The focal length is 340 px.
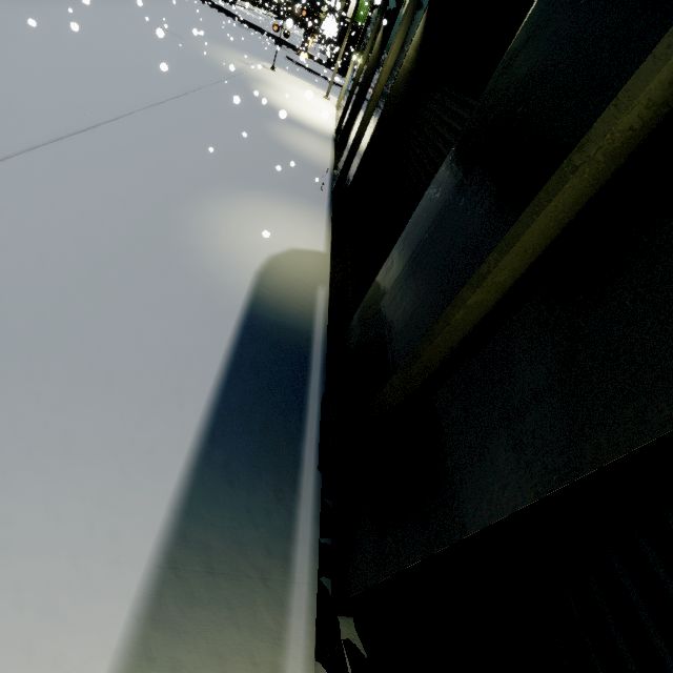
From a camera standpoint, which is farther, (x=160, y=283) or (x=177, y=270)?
(x=177, y=270)

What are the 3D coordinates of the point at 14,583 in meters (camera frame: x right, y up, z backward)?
(-1.95, -1.49, -2.04)

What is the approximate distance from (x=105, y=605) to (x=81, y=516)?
0.60 m

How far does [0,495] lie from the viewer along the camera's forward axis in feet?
7.52

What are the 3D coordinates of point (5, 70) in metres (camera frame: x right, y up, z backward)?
(-7.21, 5.79, -7.34)

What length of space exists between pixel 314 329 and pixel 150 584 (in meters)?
3.28

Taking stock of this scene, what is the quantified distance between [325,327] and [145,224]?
3.09 metres

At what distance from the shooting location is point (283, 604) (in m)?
2.49

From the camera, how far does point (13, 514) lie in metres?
2.24

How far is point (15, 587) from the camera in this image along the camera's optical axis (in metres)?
2.03

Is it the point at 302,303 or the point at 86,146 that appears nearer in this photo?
the point at 302,303

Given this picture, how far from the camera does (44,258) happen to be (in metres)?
3.85

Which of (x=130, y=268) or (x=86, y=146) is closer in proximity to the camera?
(x=130, y=268)

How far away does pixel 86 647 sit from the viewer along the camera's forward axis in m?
1.98

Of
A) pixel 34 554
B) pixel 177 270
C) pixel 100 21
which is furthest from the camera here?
pixel 100 21

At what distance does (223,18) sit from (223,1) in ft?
98.1

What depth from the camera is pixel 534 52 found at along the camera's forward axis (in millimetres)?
2361

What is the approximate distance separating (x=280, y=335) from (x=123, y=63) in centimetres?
1272

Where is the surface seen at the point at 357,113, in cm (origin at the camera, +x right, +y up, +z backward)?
(85, 923, -1391)

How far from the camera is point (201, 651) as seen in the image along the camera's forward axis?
215 cm

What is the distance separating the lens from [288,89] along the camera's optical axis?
1875 cm

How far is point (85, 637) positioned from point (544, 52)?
430cm

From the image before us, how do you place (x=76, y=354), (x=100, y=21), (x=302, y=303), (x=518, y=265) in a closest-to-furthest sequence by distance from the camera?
(x=518, y=265) → (x=76, y=354) → (x=302, y=303) → (x=100, y=21)
